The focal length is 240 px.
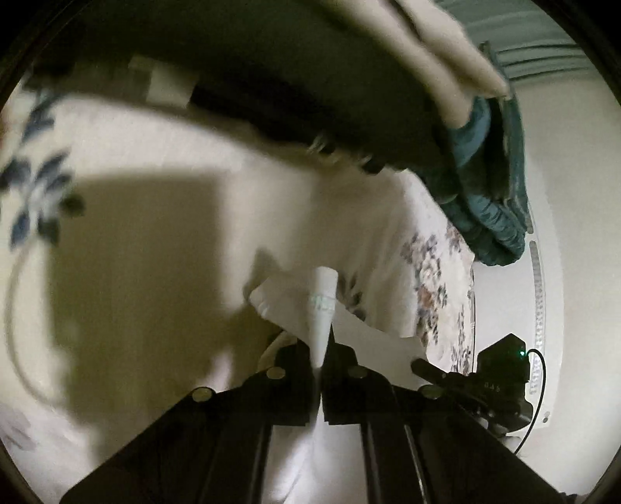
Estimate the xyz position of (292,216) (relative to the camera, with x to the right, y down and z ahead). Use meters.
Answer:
(-0.015, -0.036, 0.186)

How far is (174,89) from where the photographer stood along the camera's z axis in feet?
0.316

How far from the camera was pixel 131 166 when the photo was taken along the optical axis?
0.101m

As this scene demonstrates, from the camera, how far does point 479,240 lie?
60.1 centimetres

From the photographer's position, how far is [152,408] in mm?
92

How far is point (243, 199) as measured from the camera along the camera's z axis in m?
0.156

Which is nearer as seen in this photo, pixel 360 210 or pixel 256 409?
pixel 256 409

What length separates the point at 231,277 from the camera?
145 mm

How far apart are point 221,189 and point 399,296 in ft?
0.840

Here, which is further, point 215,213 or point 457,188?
point 457,188

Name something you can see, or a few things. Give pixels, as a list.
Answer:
- small white garment [368, 332]

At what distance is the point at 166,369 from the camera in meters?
0.104

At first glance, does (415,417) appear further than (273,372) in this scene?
No

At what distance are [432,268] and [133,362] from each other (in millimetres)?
452

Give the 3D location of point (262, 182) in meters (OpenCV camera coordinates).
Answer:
(-0.037, -0.059, 0.169)

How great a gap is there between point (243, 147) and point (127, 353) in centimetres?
15.8

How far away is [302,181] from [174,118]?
0.391 ft

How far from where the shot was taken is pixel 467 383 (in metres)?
0.193
